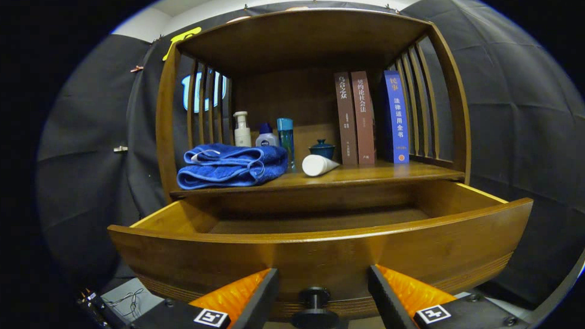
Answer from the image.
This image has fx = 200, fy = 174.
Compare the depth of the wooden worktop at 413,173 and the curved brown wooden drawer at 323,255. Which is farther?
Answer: wooden worktop
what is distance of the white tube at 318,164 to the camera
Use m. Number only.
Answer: 0.318
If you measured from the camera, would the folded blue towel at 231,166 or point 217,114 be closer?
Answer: folded blue towel at 231,166
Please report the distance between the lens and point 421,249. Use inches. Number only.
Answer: 4.5
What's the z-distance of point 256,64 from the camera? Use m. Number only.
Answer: 0.544
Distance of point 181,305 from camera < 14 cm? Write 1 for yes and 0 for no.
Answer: 1
